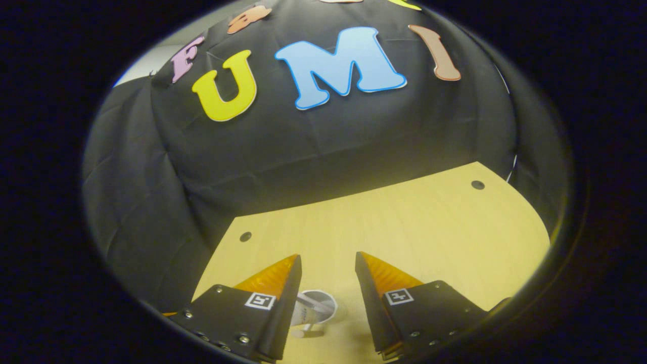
1. How far is the spot at pixel [335, 142] from me, looking through this camera (millimeters)? Roughly is fine. Tell me briefly.
The camera is 528 mm from the spot at pixel [335, 142].
2. delta depth the spot at pixel [320, 165] vs the spot at pixel [375, 96] (millimeters)? Roughly is fine. Tell me briefly.
The spot at pixel [320, 165] is 199 mm farther back.
3. The spot at pixel [335, 142] is how far from the spot at pixel [320, 165] (millimeters)? Roughly is fine. Tell me briefly.
Looks like 114 mm.
